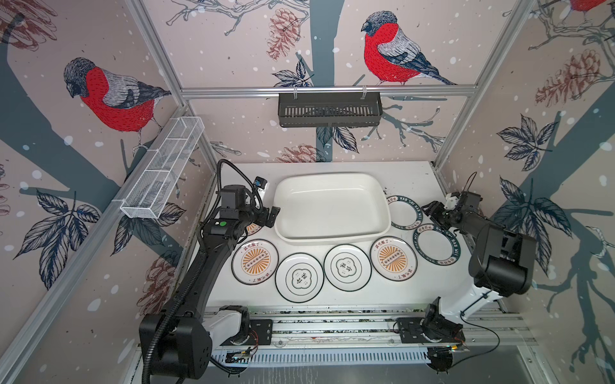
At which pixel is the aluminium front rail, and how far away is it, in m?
(356, 328), 0.765 m
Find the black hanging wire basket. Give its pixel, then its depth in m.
(295, 109), 0.954 m
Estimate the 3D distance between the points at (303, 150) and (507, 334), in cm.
105.7
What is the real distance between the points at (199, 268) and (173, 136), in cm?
61.3
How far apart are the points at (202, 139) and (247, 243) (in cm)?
55.9
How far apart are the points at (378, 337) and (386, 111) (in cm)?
87.9
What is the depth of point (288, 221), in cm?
100.6
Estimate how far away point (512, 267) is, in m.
0.484
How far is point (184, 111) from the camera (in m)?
0.971
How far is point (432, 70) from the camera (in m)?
0.908
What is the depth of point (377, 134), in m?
1.149
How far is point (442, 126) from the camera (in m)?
1.097
